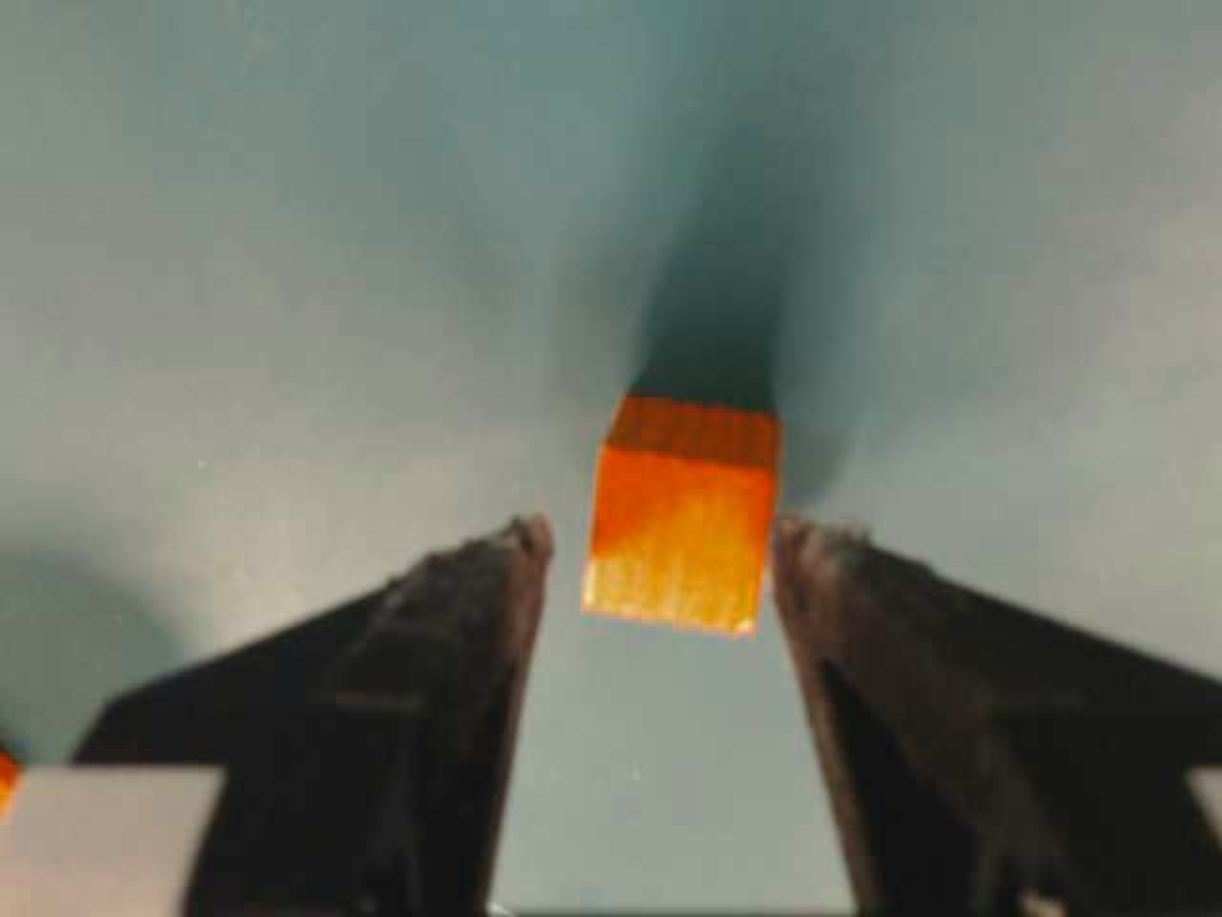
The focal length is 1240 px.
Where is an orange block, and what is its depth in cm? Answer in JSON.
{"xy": [684, 497], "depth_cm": 14.5}
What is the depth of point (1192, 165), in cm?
14.6
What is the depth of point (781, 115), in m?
0.152
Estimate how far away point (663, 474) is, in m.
0.145
